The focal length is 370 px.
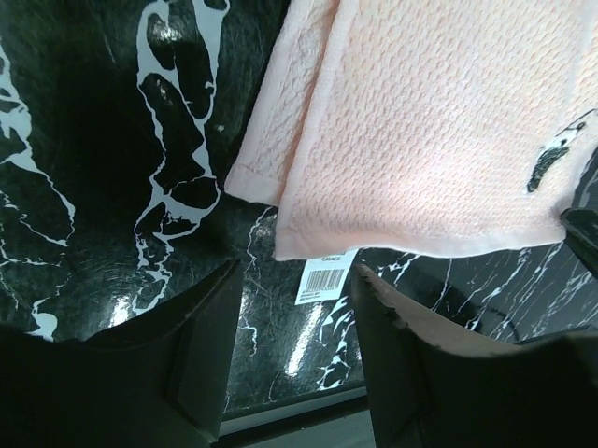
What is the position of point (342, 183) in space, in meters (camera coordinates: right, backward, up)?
(0.018, -0.154, 0.019)

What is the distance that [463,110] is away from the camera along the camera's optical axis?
16.6cm

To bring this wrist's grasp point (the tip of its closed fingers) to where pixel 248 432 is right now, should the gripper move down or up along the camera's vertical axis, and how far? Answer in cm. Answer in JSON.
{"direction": "down", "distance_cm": 11.7}

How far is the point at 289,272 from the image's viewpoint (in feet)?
0.583

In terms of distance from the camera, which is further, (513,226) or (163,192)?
(513,226)

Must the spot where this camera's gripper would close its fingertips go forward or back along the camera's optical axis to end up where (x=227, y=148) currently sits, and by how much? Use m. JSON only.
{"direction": "back", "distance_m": 0.019}

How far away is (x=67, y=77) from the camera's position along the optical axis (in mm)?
98

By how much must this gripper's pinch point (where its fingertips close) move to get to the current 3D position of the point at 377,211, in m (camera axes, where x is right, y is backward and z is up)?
(0.039, -0.027, 0.027)

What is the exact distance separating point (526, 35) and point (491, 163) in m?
0.063

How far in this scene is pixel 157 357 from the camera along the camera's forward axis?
0.213 ft

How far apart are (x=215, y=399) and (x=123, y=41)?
0.350ft

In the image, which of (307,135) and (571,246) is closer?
(307,135)

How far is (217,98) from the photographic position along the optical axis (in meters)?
0.120

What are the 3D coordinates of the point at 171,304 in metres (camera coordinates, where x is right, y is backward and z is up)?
(-0.034, -0.096, -0.020)

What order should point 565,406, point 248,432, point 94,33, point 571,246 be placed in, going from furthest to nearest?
point 571,246, point 248,432, point 94,33, point 565,406

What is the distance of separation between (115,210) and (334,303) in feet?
0.423

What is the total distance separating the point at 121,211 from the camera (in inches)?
4.86

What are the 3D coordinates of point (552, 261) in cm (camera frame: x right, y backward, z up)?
(24.0, -34.3, -3.3)

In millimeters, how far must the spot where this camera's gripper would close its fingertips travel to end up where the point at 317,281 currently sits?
44

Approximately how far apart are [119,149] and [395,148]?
0.355 feet

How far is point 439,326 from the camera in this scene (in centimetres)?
8.4

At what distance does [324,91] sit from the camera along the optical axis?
0.129 metres

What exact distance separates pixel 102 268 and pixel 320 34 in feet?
0.368

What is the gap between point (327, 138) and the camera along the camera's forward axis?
5.51 inches

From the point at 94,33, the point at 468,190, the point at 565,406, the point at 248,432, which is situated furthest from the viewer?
the point at 248,432

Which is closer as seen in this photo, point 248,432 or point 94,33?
point 94,33

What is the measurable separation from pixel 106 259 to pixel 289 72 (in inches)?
3.63
